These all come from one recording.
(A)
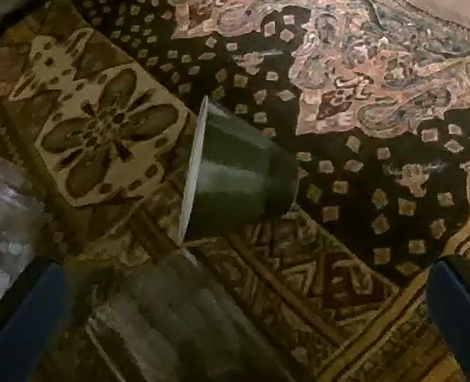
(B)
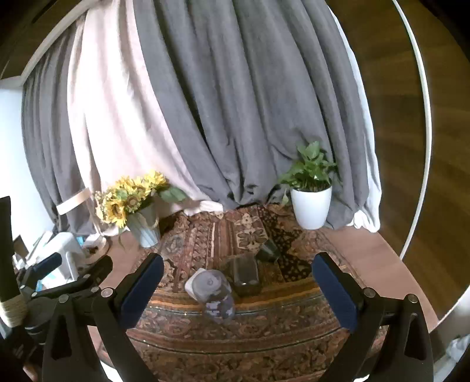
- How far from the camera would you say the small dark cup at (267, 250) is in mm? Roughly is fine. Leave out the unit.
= 463
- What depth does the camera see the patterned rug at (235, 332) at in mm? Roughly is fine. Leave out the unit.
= 305
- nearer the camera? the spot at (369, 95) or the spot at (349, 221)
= spot at (369, 95)
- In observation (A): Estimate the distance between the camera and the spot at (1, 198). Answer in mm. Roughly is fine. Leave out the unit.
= 229
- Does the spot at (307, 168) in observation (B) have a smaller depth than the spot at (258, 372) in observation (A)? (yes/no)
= no
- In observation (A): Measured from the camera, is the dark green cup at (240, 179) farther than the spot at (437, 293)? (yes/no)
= yes
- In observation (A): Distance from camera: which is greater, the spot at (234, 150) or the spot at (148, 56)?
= spot at (148, 56)
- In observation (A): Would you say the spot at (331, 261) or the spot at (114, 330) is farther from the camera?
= spot at (331, 261)
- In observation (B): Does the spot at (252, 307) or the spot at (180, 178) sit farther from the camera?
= spot at (180, 178)
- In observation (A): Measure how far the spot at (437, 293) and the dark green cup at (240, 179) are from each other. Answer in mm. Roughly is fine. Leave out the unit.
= 118
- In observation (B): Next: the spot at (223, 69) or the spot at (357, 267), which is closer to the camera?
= spot at (357, 267)
